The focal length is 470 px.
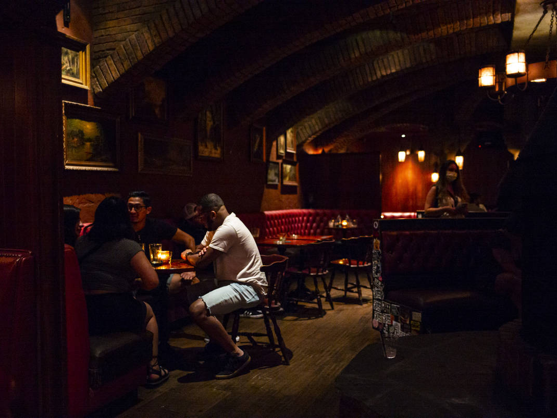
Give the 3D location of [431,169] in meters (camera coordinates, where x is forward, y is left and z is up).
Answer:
(13.79, -4.54, 1.16)

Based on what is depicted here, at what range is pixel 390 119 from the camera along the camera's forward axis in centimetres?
1225

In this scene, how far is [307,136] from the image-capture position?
10.3 m

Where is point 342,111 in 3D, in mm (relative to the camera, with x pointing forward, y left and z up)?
(9839, -1352, 2059)

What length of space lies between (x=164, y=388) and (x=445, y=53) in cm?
643

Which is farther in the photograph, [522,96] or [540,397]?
[522,96]

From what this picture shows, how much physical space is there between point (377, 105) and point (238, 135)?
13.8ft

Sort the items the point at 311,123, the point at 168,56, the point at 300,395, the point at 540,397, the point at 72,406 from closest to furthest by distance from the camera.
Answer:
the point at 540,397 < the point at 72,406 < the point at 300,395 < the point at 168,56 < the point at 311,123

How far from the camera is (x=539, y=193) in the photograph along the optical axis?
2.01m

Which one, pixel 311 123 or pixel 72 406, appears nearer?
pixel 72 406

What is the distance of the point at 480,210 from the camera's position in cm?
675

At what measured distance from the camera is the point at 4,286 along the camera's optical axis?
6.94 feet

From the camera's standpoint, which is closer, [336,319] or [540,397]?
[540,397]

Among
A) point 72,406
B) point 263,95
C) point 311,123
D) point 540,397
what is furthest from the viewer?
point 311,123

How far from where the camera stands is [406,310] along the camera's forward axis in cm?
415

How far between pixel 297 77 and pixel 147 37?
2.70m

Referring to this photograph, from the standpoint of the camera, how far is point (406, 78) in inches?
360

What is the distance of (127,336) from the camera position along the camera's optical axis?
9.58 ft

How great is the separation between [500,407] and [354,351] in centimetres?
223

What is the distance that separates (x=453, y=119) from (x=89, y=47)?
9331mm

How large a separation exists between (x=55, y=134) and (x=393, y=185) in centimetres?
1276

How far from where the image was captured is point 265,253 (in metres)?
7.47

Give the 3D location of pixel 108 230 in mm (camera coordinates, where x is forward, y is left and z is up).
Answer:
(2932, 1065, -135)
